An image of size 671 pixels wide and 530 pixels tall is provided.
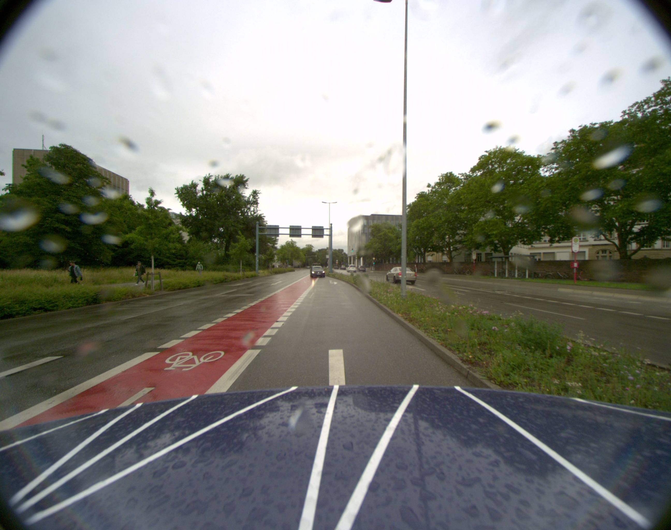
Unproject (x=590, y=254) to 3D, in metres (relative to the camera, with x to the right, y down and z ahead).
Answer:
(50.76, -2.74, 47.11)

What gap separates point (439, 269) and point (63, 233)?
48922mm

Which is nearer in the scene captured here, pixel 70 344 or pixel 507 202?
pixel 70 344

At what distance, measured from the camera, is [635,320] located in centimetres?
758

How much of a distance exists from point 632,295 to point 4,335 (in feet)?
85.1

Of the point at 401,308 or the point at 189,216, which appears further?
the point at 189,216

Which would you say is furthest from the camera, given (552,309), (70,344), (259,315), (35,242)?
(35,242)

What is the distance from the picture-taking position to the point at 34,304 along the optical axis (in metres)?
7.74

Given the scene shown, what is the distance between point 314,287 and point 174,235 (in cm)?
972

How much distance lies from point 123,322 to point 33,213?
18.9 m

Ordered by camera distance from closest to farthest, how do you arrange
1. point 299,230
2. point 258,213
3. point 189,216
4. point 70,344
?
point 70,344
point 299,230
point 189,216
point 258,213

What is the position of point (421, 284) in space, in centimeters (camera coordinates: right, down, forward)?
(645, 125, 1788)

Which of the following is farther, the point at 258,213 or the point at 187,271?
the point at 258,213

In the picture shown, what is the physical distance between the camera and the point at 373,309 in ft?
28.9

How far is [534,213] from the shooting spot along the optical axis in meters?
24.7

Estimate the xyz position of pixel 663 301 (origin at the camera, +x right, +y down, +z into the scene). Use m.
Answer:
(14.81, 1.52, 10.69)

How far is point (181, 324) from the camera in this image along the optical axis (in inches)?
277

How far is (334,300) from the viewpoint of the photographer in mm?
11286

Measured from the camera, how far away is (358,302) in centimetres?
1063

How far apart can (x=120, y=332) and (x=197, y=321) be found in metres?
1.81

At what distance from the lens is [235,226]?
3992cm

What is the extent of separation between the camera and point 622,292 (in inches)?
537

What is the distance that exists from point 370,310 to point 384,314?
0.87 metres
